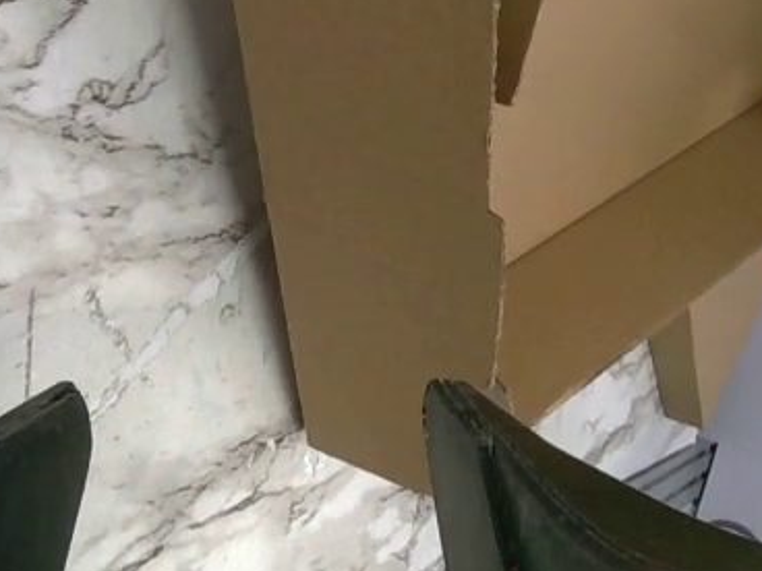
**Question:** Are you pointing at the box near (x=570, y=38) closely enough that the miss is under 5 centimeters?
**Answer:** No

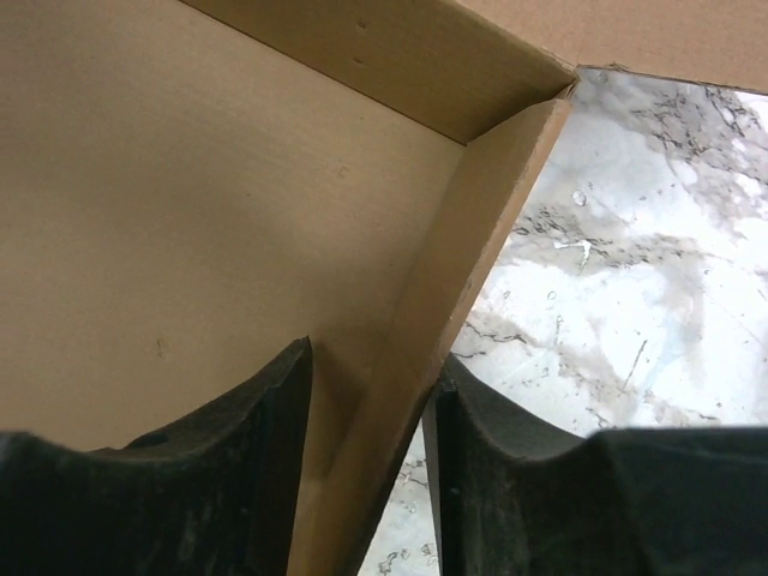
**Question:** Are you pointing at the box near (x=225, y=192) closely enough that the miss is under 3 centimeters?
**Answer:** No

